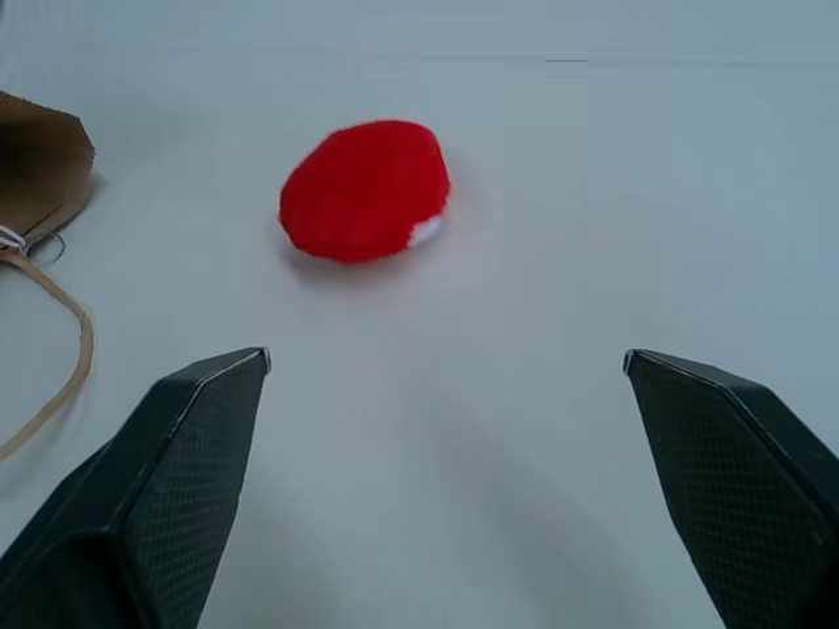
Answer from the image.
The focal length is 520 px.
What's the minimum gripper opening that fits around the red toy seen at <367, 189>, in cm? 6.7
